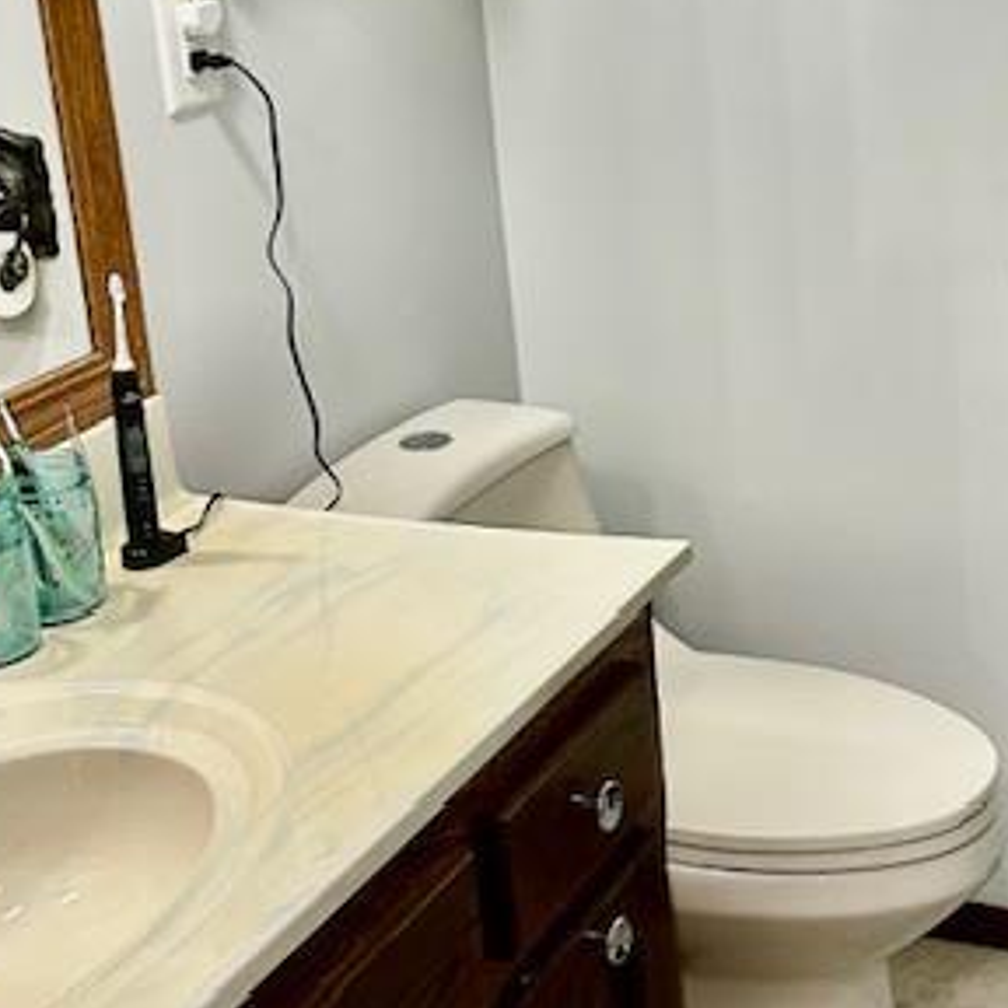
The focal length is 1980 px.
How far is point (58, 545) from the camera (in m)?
1.606
